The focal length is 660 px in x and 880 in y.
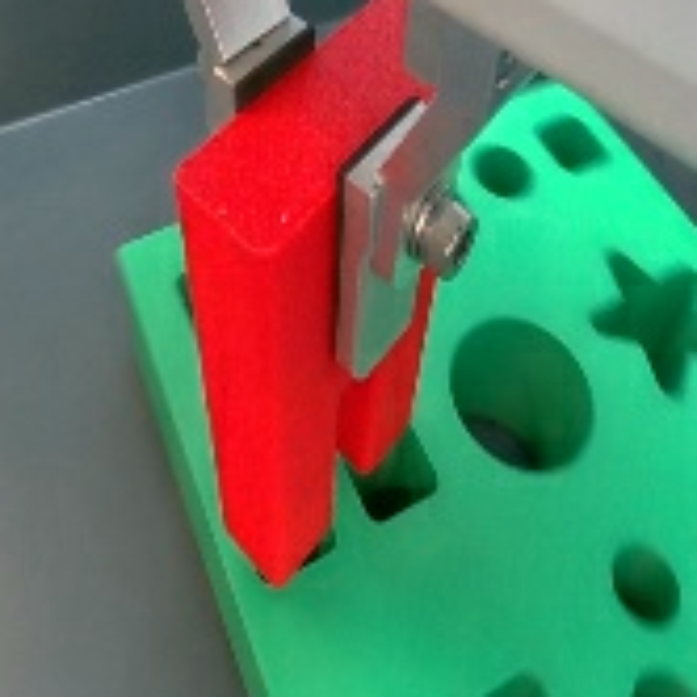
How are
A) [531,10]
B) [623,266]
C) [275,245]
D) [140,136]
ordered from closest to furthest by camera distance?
[531,10], [275,245], [623,266], [140,136]

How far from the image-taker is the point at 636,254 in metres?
0.287

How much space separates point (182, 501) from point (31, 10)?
0.716ft

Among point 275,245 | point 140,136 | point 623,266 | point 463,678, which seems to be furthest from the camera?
point 140,136

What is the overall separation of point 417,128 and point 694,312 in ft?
0.686

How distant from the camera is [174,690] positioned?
22.4 cm

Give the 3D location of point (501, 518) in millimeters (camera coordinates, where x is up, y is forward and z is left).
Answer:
(-42, 219, -50)

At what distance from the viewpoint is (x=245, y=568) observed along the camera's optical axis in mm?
199

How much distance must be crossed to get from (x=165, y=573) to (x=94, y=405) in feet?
0.228

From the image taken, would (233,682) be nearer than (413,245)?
No

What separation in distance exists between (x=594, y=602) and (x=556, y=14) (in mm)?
169

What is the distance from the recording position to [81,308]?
301 mm

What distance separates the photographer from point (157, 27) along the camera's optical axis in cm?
37.6

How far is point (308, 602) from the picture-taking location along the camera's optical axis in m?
0.196

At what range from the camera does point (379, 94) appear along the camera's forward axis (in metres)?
0.130

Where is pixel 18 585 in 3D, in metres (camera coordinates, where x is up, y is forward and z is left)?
(-0.068, 0.234, 0.126)

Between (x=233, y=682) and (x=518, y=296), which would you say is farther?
(x=518, y=296)

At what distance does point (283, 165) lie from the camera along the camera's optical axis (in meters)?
0.121

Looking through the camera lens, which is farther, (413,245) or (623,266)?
(623,266)

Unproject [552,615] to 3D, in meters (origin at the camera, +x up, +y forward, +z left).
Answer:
(-0.062, 0.205, -0.063)

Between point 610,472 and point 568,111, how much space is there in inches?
6.00

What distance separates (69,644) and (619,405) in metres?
0.212

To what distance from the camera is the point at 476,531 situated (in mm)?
215
